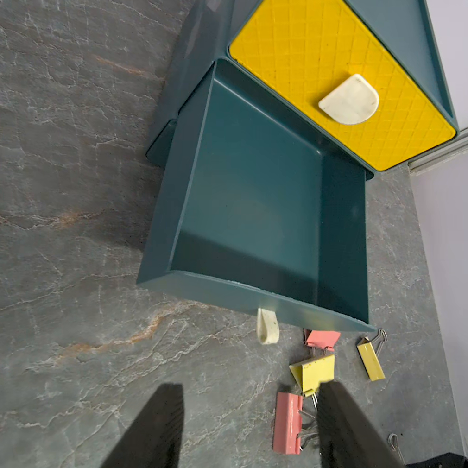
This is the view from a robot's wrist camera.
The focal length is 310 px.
horizontal and vertical TCP correction for the yellow top drawer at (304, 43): 1.5 in to the right, then 3.7 in up
approach-axis distance from the gripper tips to the yellow top drawer: 6.4 in
